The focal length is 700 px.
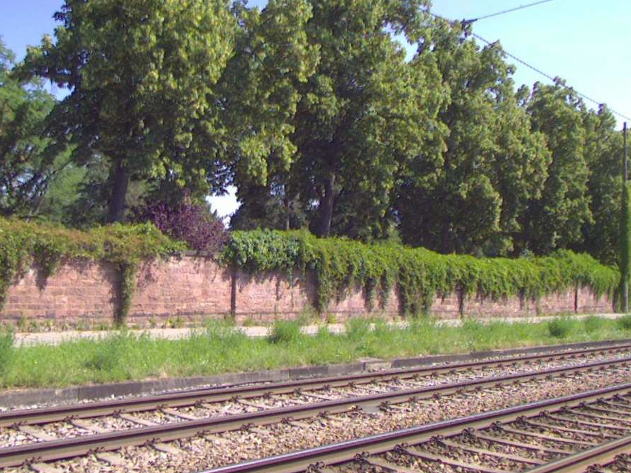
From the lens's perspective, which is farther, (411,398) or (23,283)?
(23,283)

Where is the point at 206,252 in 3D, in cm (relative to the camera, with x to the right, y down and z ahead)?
(-316, 44, 2012)

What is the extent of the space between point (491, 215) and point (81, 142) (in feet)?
72.2

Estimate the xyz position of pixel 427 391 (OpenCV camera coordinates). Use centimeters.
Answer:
(155, 213, 1032)

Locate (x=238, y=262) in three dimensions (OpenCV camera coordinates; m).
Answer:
(-2.30, 0.73, 20.97)

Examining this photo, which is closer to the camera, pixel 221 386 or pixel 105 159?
pixel 221 386

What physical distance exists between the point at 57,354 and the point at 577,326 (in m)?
19.5

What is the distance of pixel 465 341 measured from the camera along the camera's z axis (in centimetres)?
1632

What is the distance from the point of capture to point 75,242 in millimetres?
16409

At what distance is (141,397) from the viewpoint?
8218 mm

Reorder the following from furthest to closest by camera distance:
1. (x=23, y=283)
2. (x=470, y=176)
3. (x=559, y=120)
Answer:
(x=559, y=120) → (x=470, y=176) → (x=23, y=283)

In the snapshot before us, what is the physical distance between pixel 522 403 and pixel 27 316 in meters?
11.2

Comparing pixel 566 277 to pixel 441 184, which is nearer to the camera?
pixel 441 184

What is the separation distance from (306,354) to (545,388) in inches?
148

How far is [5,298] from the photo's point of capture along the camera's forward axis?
49.2 ft

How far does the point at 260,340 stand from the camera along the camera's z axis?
13930mm

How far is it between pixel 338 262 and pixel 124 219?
774cm

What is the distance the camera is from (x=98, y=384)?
342 inches

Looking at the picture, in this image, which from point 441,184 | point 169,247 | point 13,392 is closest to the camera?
point 13,392

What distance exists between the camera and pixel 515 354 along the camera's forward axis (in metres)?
15.8

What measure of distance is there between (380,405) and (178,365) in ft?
9.69

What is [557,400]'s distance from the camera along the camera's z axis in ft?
32.1

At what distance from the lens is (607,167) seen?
59.3 meters
